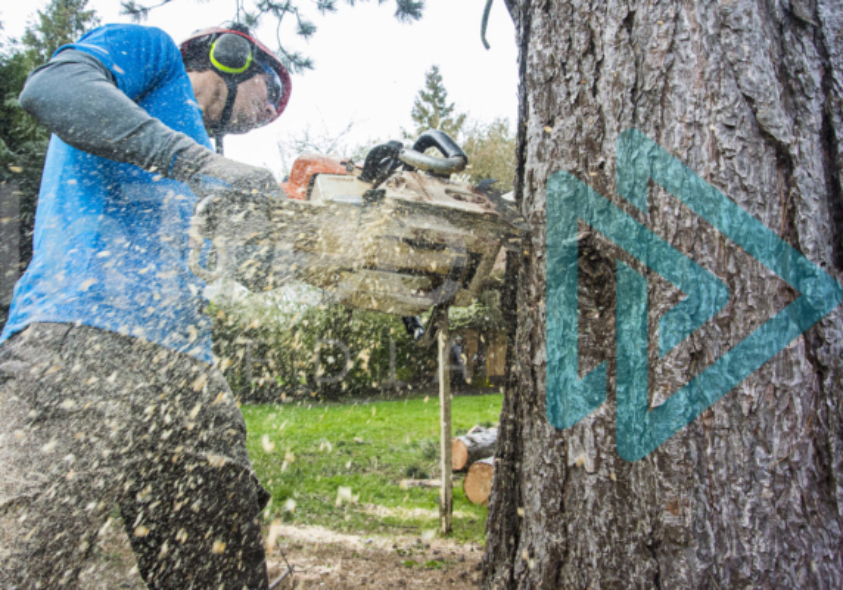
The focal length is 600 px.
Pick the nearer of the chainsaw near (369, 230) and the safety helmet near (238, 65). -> chainsaw
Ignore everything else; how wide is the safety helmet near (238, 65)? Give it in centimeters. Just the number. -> 24.0
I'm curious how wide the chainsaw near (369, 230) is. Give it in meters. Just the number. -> 0.250
